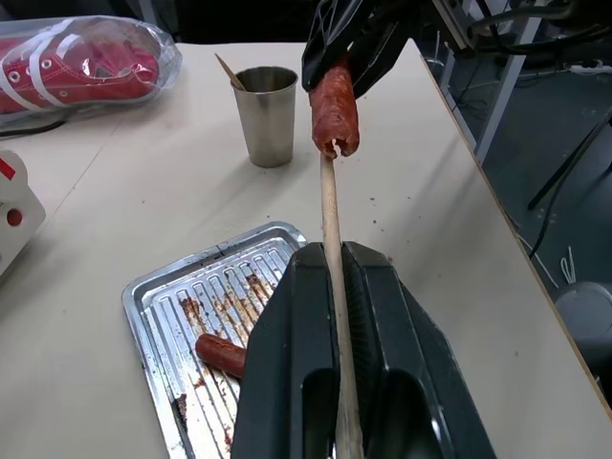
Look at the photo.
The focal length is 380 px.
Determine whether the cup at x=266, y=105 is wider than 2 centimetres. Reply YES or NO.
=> YES
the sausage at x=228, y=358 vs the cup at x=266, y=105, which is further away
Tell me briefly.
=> The cup.
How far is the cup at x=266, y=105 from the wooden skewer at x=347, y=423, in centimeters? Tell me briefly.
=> ~31.7 centimetres
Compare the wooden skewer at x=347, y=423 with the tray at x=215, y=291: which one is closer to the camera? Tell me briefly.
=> the wooden skewer
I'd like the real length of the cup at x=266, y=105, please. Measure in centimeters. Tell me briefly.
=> Looks like 9.6 centimetres.
